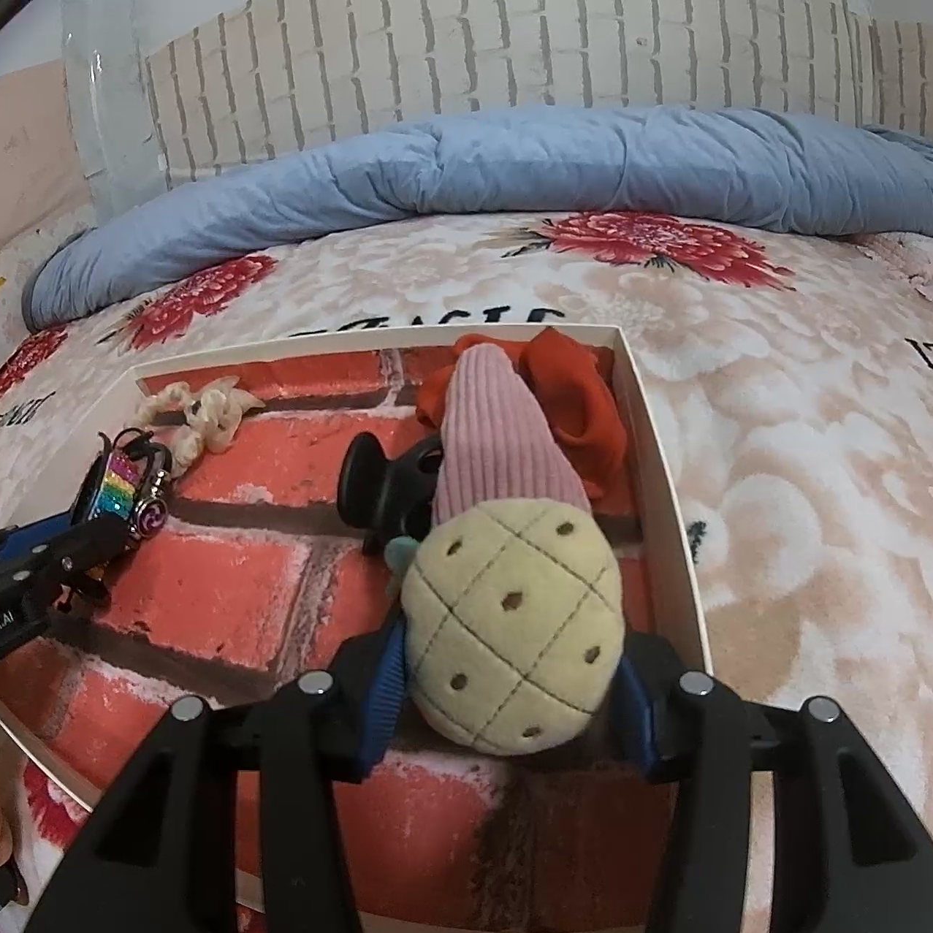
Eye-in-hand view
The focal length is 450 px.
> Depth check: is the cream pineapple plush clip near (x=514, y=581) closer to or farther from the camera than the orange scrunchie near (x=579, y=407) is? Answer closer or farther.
closer
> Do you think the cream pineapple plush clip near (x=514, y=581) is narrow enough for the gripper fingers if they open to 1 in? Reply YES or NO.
NO
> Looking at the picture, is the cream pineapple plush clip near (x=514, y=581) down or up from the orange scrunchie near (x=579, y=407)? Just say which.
down
